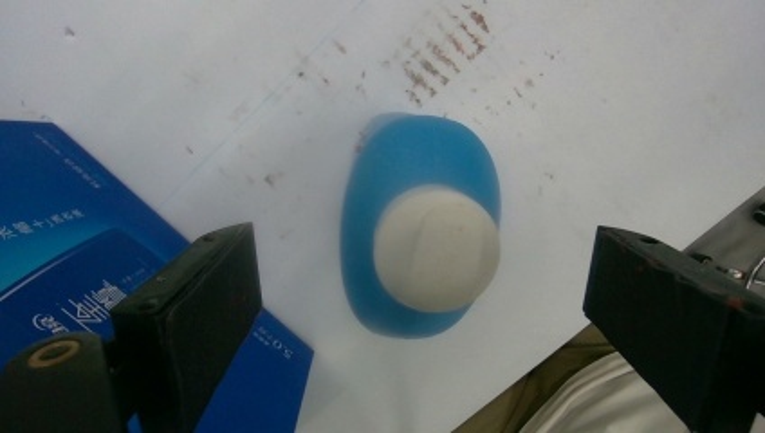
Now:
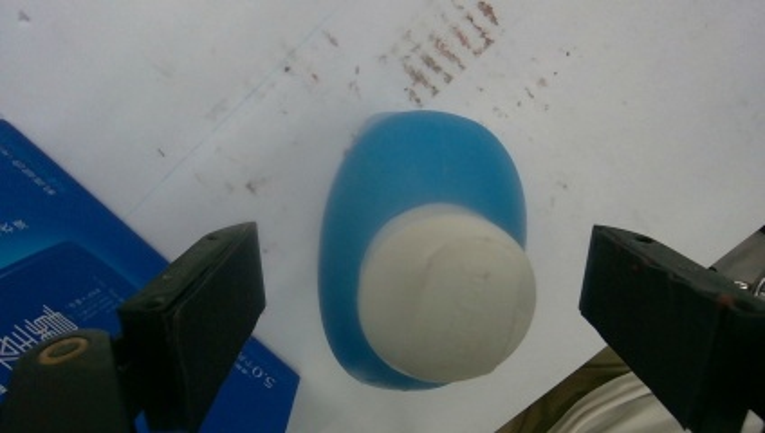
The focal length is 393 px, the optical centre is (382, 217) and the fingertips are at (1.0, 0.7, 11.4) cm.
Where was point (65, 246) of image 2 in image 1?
[113, 232]
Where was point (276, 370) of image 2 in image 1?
[294, 344]
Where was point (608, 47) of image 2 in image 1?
[589, 51]
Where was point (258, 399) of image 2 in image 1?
[279, 368]
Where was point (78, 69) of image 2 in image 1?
[116, 77]
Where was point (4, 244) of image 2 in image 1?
[65, 230]
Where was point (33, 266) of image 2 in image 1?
[90, 248]
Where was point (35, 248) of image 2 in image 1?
[89, 233]
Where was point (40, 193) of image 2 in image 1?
[88, 187]
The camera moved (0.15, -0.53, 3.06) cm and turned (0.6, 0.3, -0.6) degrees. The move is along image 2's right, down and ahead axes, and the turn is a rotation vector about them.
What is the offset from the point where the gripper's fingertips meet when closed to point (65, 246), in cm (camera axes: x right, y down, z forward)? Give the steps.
In image 1: (113, 232)
Lens distortion: small
Corrected for the turn = (113, 232) rotated by (-0.6, -0.3, 0.6) degrees = (110, 233)
Shift in x = 110 - 65 = 45 px
Pixels from centre = 110 - 382 = -272 px
Depth = (focal length · move right - pixels from centre · move ahead) / shift = (393 · 0.15 - (-272) · 3.06) / 45 = (58.95 - (-832.32)) / 45 = 891.27 / 45 = 19.8 cm
Right of the camera = (x - centre x) · depth / focal length = (65 - 382) · 19.8 / 393 = -16.0 cm
Down from the camera = (y - centre y) · depth / focal length = (246 - 217) · 19.8 / 393 = 1.5 cm
From the fingertips = (right, down, depth) - fingertips = (-16.0, 1.5, 19.8) - (1.0, 0.7, 11.4) = (-17.0, 0.8, 8.4) cm
Between the fingers? no
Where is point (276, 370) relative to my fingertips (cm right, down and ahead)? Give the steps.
In image 1: (294, 344)
Lens distortion: small
Corrected for the turn = (294, 344) rotated by (-0.6, -0.3, 0.6) degrees = (290, 348)
Shift in y = 348 - 370 = -22 px
Pixels from centre = 348 - 217 = 131 px
Depth = (focal length · move down - pixels from centre · move ahead) / shift = (393 · (-0.53) - 131 · 3.06) / (-22) = (-208.29 - 400.86) / (-22) = -609.15 / (-22) = 27.7 cm
Right of the camera = (x - centre x) · depth / focal length = (276 - 382) · 27.7 / 393 = -7.5 cm
Down from the camera = (y - centre y) · depth / focal length = (370 - 217) · 27.7 / 393 = 10.8 cm
From the fingertips = (right, down, depth) - fingertips = (-7.5, 10.8, 27.7) - (1.0, 0.7, 11.4) = (-8.5, 10.1, 16.3) cm
Between the fingers? no
